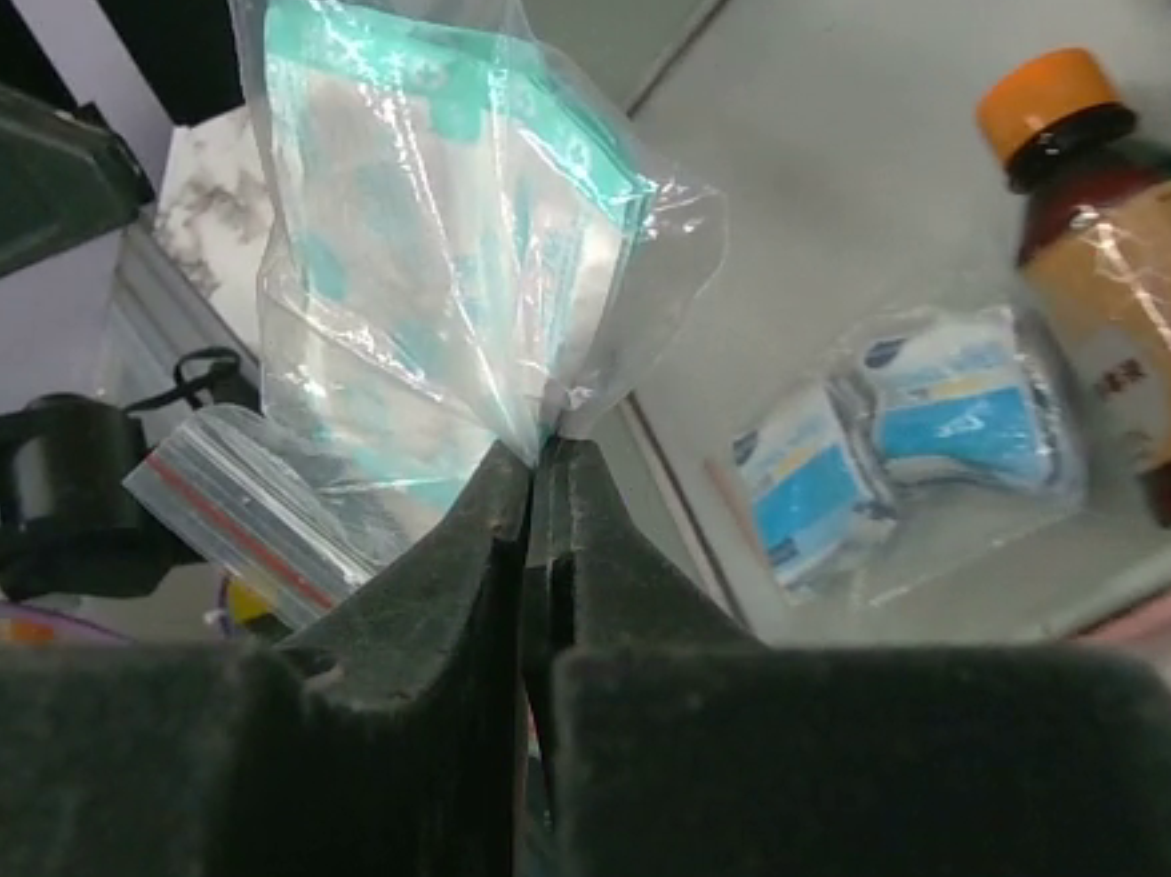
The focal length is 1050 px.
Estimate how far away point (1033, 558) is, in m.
0.250
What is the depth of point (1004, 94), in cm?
22.8
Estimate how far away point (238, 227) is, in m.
0.612
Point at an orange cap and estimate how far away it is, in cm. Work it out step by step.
Location: (1062, 81)
Opposite edges: (1023, 64), (1055, 123)
Span in pixels = sqrt((1055 - 1023)^2 + (123 - 64)^2) = 67 px
Actual span: about 1.5 cm
Distance = focal length * actual span / span in pixels = 1050 * 1.5 / 67 = 23.5 cm
